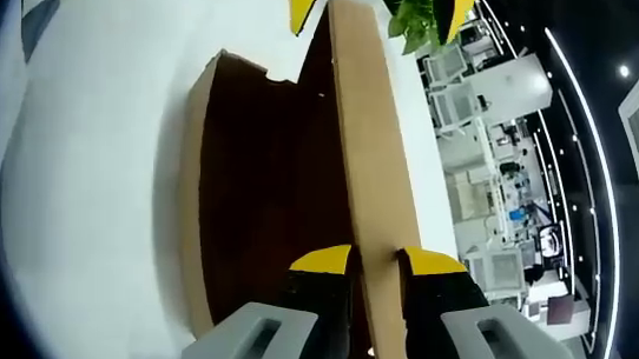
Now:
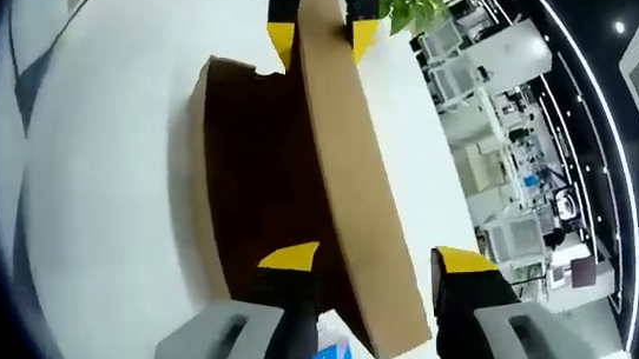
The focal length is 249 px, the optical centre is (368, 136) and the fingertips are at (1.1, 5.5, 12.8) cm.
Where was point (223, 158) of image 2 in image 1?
[217, 163]
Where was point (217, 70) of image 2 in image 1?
[226, 64]
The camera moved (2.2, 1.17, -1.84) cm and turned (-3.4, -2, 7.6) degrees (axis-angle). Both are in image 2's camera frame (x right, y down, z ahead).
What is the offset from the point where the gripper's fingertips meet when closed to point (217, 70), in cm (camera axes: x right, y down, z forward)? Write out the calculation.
Same point in image 1: (226, 64)
Lens distortion: too large to triangulate
Depth ≈ 23.9 cm
Right of the camera ≈ -17.2 cm
Down from the camera ≈ -7.6 cm
Offset = (right, down, depth) - fingertips = (-17.2, -7.6, 23.9) - (1.1, 5.5, 12.8) = (-18.3, -13.1, 11.1) cm
Between the fingers? no
